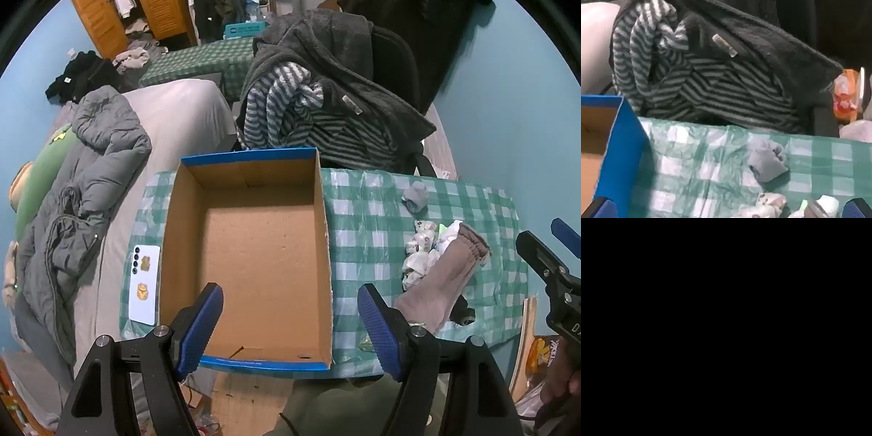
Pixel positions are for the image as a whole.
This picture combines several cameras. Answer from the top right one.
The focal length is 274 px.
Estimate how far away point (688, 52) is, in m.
0.606
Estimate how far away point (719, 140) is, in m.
0.448
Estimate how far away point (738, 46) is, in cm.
54.2
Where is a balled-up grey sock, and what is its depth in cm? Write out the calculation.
Pixel: (768, 164)
Opposite edges: (748, 165), (782, 148)
Size in the image = sqrt((782 - 748)^2 + (165 - 148)^2) = 38 px
Actual size: about 5.7 cm
Distance = focal length * actual size / size in the image = 274 * 5.7 / 38 = 41.1 cm
